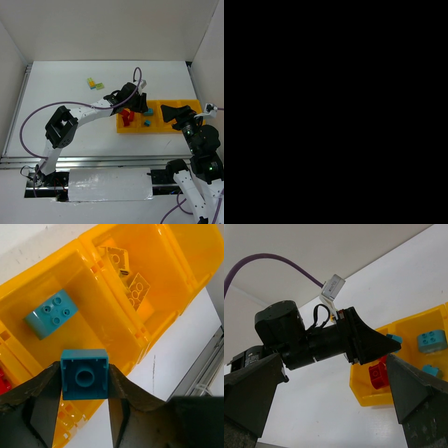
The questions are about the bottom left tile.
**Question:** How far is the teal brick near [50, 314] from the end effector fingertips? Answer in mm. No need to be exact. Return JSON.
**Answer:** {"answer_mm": 94}

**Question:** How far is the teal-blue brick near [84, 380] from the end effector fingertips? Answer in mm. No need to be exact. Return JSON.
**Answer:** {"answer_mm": 14}

